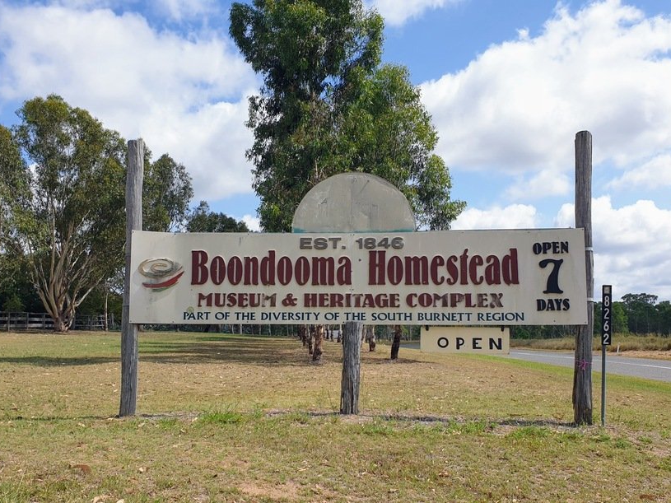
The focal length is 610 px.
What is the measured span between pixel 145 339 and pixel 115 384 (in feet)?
82.5

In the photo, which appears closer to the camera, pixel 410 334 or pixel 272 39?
pixel 272 39

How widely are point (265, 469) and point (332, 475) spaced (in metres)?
0.62

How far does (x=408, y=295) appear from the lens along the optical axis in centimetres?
809

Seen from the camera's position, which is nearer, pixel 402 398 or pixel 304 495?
pixel 304 495

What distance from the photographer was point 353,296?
8121 millimetres

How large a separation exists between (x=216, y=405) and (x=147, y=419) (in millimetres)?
1727

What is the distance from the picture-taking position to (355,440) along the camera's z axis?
22.3 feet

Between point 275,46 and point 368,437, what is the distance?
15.6 meters

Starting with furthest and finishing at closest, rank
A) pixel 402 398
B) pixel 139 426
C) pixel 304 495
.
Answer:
1. pixel 402 398
2. pixel 139 426
3. pixel 304 495

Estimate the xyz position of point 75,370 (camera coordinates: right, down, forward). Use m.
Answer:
(-6.50, 2.96, 15.05)

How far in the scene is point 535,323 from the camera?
7.99m

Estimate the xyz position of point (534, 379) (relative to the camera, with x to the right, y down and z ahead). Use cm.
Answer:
(498, 322, 1563)

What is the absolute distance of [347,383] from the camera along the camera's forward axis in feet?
26.8

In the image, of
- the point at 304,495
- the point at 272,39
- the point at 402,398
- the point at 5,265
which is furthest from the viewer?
the point at 5,265

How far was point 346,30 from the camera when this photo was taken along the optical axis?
783 inches

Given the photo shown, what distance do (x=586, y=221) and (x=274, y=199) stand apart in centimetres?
1425

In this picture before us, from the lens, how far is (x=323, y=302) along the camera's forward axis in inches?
321

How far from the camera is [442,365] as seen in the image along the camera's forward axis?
20326mm

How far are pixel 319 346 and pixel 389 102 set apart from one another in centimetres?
890

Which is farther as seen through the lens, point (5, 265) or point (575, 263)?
point (5, 265)

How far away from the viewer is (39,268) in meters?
41.9

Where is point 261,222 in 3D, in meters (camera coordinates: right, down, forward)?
(-2.49, -0.97, 20.48)
